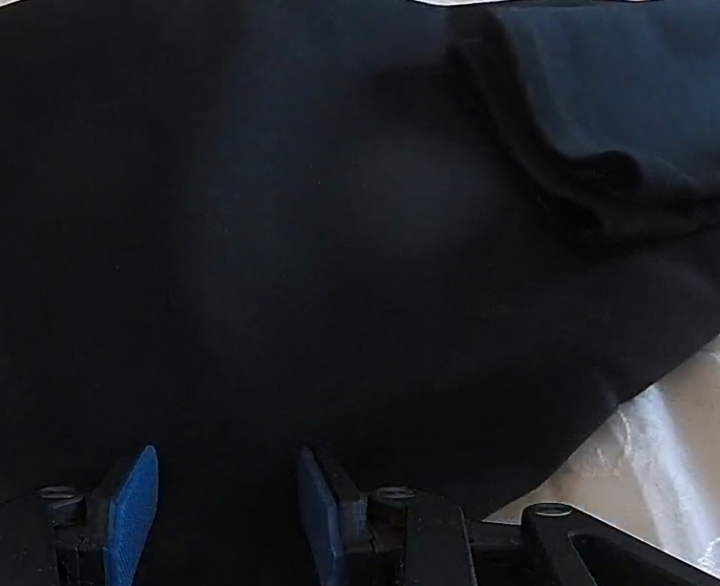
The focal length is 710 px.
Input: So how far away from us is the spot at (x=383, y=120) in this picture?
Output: About 203 millimetres from the camera.
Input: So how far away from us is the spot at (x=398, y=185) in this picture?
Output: About 192 millimetres from the camera.
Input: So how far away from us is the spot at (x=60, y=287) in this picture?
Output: About 157 millimetres from the camera.
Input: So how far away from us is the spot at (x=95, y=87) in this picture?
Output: About 183 millimetres from the camera.
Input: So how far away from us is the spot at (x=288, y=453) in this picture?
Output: About 146 millimetres from the camera.
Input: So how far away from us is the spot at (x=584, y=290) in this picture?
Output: About 186 millimetres from the camera.
